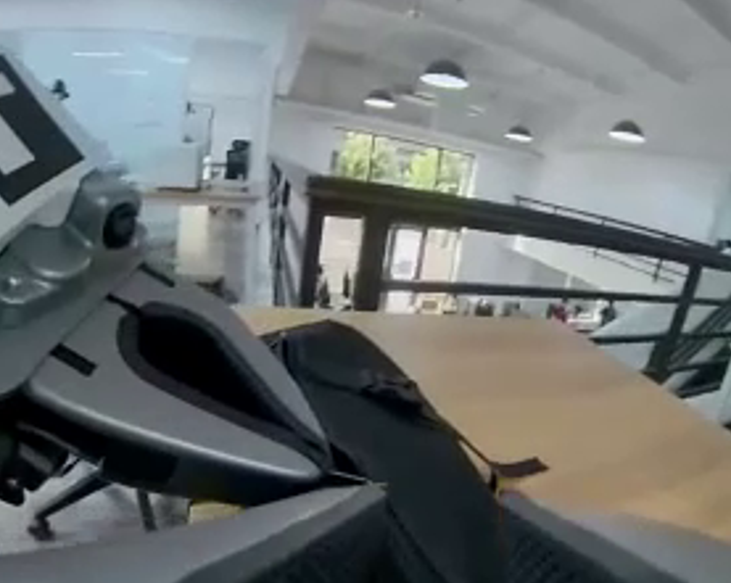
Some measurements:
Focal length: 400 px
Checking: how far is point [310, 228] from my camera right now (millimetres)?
Seen from the camera, point [310, 228] lies at a depth of 892 mm.
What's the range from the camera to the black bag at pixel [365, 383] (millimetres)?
The scene depth at the black bag at pixel [365, 383] is 314 mm.
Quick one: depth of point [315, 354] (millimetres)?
In this image, the depth of point [315, 354] is roughly 326 mm.
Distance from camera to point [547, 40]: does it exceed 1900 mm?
Yes
